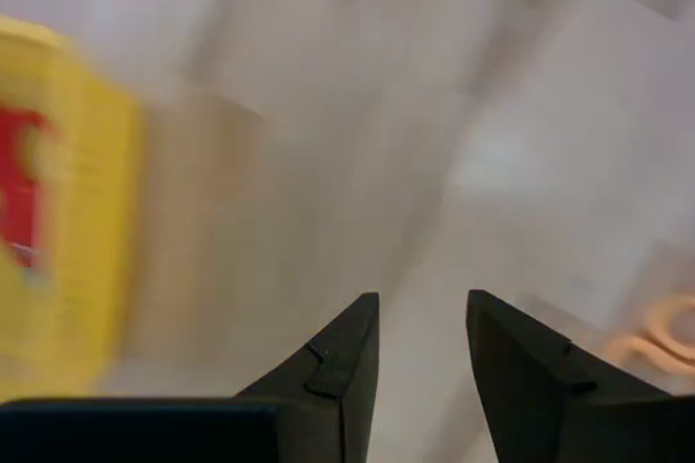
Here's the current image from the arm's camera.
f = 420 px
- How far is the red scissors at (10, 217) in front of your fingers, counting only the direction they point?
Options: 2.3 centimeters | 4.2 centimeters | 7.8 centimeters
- 7.8 centimeters
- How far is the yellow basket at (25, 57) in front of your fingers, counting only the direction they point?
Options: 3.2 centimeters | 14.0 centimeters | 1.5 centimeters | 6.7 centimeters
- 6.7 centimeters
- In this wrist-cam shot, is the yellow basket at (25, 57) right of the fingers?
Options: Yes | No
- No
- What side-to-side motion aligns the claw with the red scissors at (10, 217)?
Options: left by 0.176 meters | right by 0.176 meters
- left by 0.176 meters
